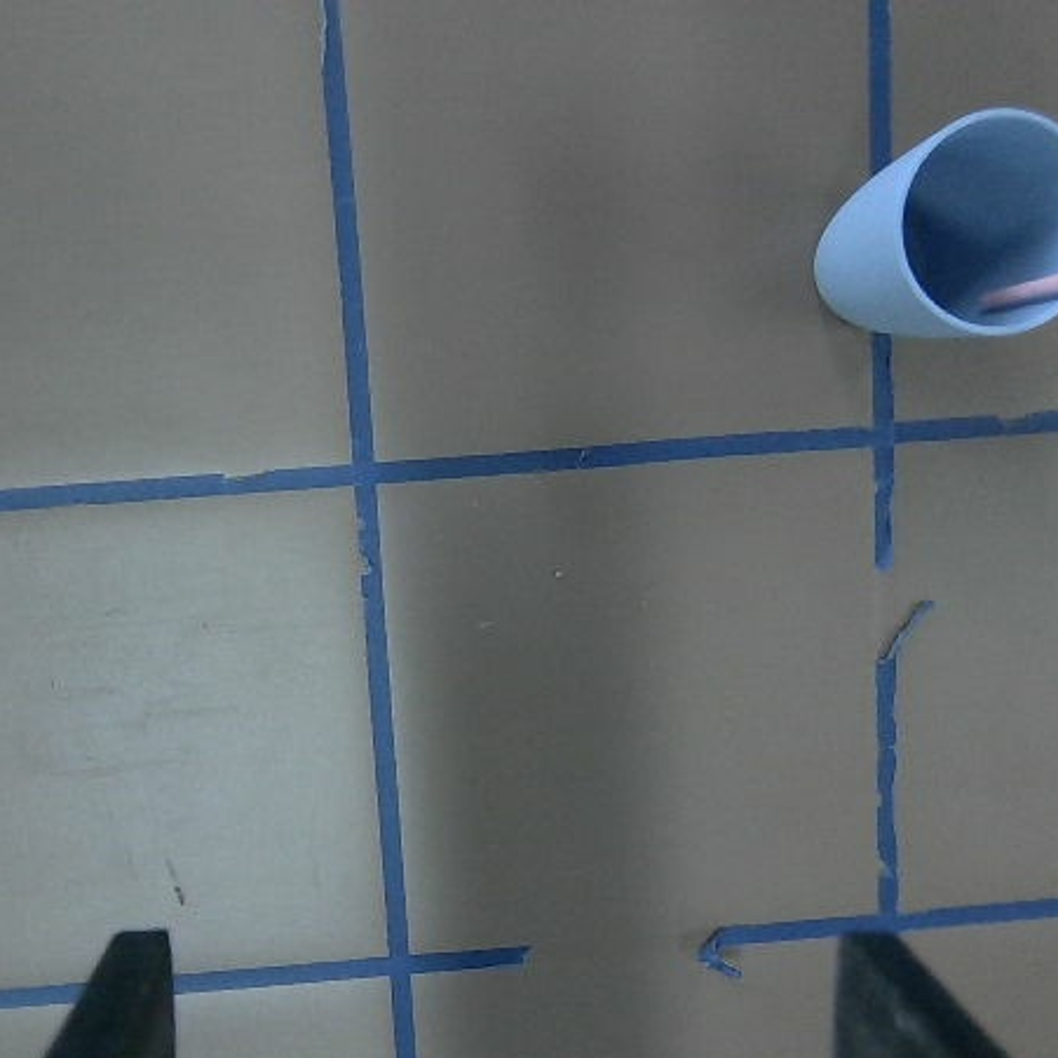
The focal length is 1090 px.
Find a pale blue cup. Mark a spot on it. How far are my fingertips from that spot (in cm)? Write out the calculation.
Where the fingertips would meet: pixel (496, 956), depth ≈ 16.0 cm
Pale blue cup: pixel (993, 205), depth ≈ 44.3 cm
Ahead = object depth − fingertip depth = 44.3 − 16.0 = 28.3 cm
Right of the fingertips ≈ 22.4 cm
Down from the fingertips ≈ -20.4 cm
Straight-line distance = √(ahead² + right² + down²) = √(28.3² + 22.4² + (-20.4)²) = 41.5 cm
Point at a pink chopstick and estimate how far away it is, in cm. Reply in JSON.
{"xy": [986, 303], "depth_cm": 43.6}
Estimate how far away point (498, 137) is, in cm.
48.1
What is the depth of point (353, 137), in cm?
47.9
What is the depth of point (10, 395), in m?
0.488
